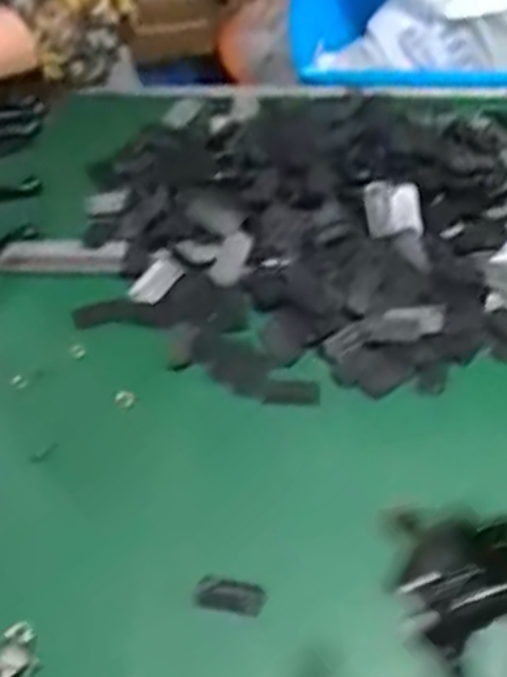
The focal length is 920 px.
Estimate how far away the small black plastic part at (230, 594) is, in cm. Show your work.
Opposite edges: (194, 589), (265, 602)
Real span ~ 5.1 cm
Span in pixels = sqrt((265 - 194)**2 + (602 - 589)**2) = 72 px
Distance = focal length * real span / span in pixels = 920 * 5.1 / 72 = 65.2 cm
